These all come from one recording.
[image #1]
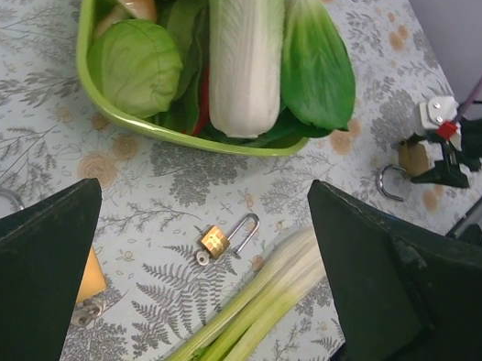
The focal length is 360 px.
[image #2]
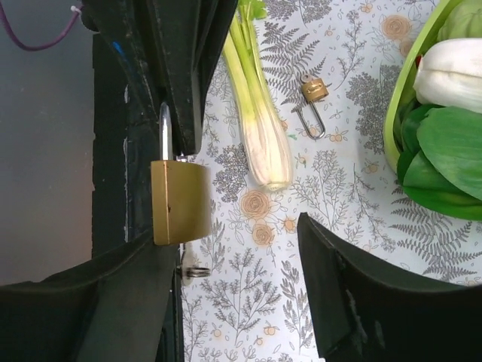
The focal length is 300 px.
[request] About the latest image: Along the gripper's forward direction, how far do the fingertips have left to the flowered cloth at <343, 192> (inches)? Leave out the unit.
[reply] 6.4
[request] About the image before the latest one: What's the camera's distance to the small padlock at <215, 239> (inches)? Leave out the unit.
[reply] 16.1
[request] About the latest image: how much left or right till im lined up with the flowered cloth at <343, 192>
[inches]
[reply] right 5.3
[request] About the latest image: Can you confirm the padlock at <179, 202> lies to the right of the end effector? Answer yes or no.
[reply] No
